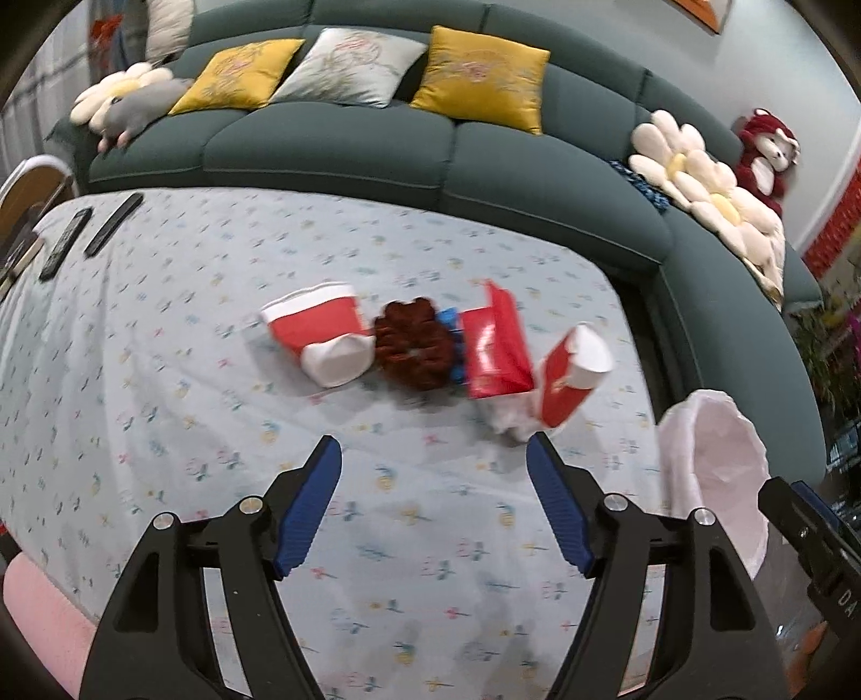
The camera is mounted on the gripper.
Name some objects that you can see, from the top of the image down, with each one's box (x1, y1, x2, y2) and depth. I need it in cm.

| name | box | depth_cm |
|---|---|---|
| red plastic packet | [461, 280, 535, 398] | 22.7 |
| red and white paper cup | [260, 282, 375, 388] | 25.4 |
| brown scrunchie | [374, 297, 455, 391] | 26.8 |
| blue plastic object | [436, 307, 465, 384] | 30.3 |
| red and white paper cup | [535, 323, 614, 429] | 21.9 |
| blue plastic object | [526, 436, 595, 576] | 7.5 |
| blue plastic object | [273, 439, 342, 577] | 7.3 |

